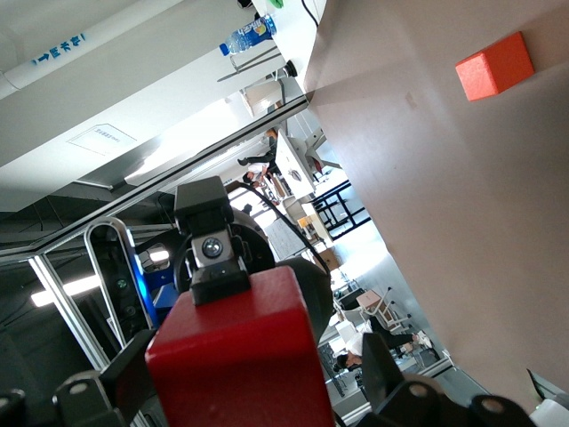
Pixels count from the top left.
Operator: If the gripper were to line up with the red block @ (500, 66), would it shift left or right?
1) left
2) right
Robot: 2
Operator: What is the projected distance from the fingertips to the red block @ (500, 66) along the approach direction?
1) 64 mm
2) 221 mm
3) 412 mm
4) 119 mm
Robot: 2
Operator: From the wrist camera's point of view, how high or low is the red block @ (500, 66) relative to the gripper's aim?
1) 194 mm down
2) 194 mm up
Robot: 2
